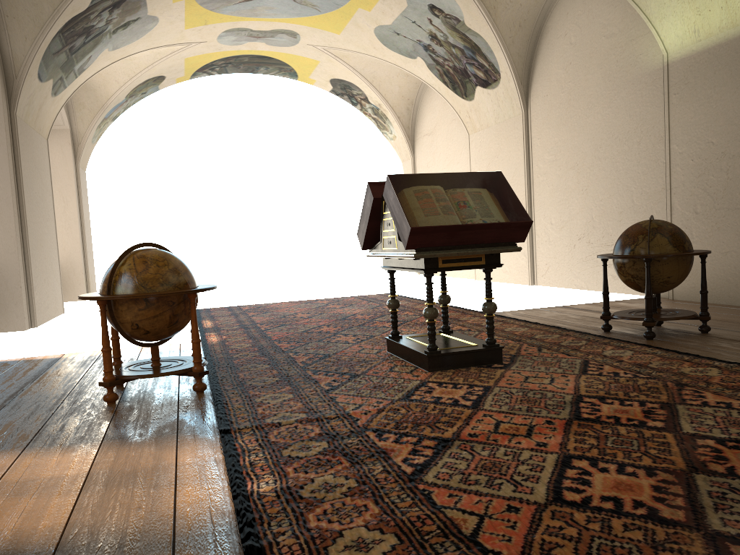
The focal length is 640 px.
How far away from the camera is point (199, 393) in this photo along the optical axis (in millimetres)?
6008

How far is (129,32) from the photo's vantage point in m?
15.4

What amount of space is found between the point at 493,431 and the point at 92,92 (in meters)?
18.7

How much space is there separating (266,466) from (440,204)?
3206 mm

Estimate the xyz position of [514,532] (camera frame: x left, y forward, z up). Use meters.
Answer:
(-0.63, 2.80, -1.06)

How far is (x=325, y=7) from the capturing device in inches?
649

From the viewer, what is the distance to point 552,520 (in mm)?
2898

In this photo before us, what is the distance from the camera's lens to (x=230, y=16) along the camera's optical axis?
16951 millimetres

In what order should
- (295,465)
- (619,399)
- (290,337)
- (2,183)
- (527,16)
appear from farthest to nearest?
(527,16) → (2,183) → (290,337) → (619,399) → (295,465)

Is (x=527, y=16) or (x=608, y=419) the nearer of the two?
(x=608, y=419)

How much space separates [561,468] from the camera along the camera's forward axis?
11.5ft

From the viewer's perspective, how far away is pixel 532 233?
1564 cm

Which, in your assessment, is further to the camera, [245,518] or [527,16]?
[527,16]

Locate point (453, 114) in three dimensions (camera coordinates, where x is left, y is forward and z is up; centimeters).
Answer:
(-254, 1953, 536)

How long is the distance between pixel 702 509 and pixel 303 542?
1.81 metres

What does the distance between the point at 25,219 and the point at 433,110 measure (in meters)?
13.0

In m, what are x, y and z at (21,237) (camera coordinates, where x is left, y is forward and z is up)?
(6.78, 12.45, 1.03)

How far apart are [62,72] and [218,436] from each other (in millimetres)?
12654

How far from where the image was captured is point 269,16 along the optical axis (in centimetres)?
1727

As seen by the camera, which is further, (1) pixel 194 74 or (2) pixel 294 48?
(1) pixel 194 74

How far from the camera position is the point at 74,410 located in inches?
222

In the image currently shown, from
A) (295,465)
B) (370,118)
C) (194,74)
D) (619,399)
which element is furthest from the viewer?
(370,118)

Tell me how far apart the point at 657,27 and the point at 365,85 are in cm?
1198
